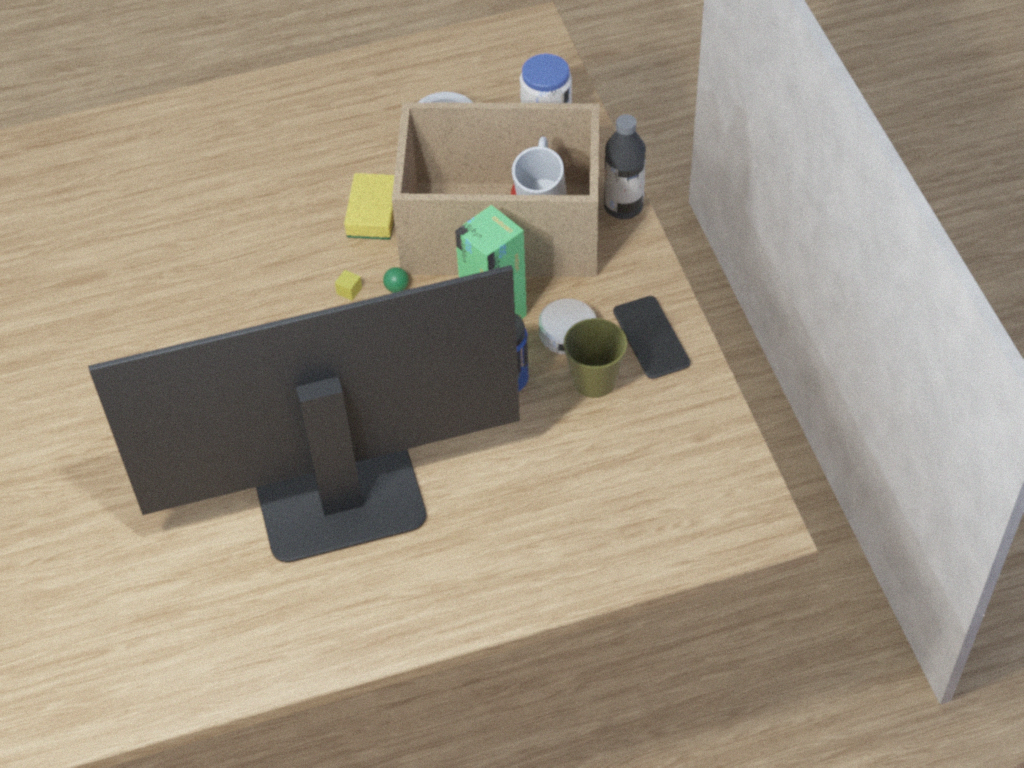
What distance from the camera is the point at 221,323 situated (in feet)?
8.726

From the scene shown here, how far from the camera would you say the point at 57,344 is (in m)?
2.645

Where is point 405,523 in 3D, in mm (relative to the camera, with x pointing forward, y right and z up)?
(2428, -147, -192)

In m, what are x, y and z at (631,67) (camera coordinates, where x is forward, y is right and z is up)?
(3.858, 0.261, 0.693)

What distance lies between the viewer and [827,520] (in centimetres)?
315.6

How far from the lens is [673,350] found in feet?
8.511

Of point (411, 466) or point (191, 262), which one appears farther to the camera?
point (191, 262)

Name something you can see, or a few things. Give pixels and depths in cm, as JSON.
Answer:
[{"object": "cup", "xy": [594, 355], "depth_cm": 257.9}, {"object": "monitor", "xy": [318, 409], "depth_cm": 224.4}]

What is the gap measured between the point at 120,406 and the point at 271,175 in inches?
30.13

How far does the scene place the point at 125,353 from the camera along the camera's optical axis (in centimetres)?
263.1

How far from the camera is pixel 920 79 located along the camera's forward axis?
12.501ft

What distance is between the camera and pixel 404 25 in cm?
395.9

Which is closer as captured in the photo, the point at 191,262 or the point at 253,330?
the point at 253,330

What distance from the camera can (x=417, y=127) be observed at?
2.714 meters

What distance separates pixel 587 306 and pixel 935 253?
0.507 metres

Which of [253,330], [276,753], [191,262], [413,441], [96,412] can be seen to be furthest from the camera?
[276,753]

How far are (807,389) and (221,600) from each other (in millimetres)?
1263

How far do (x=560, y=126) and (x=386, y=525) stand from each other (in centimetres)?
69.5
